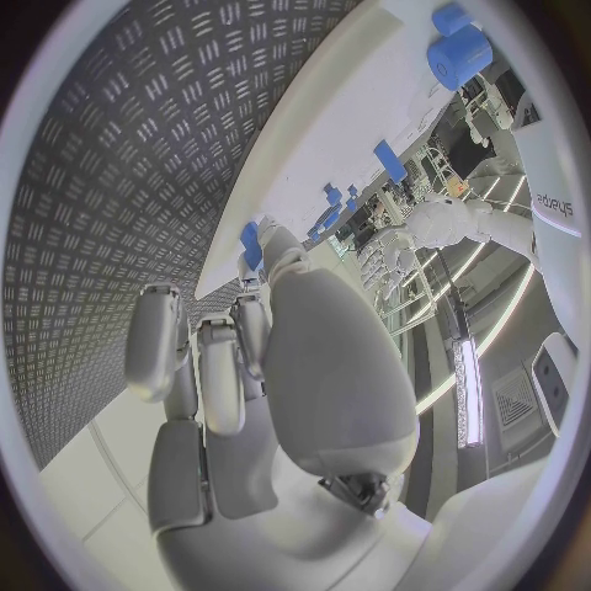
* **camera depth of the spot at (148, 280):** 8.7cm
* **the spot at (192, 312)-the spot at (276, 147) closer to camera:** The spot at (276, 147)
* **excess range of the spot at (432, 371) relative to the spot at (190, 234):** 194.0cm
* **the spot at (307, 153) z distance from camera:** 7.6cm
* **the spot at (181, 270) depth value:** 11.0cm
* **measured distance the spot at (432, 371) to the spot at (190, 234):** 322.6cm
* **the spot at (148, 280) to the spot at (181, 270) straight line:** 2.7cm
